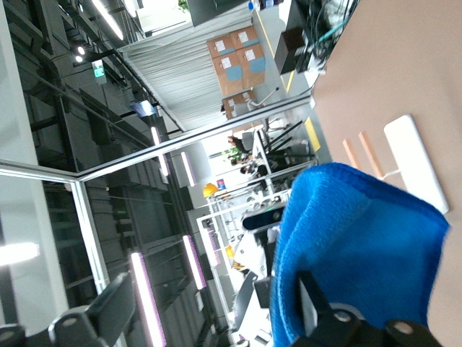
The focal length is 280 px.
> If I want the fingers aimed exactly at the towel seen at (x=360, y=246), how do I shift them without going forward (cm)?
7.7 centimetres right, then 2.4 centimetres up
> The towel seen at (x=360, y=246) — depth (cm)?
About 14.5 centimetres
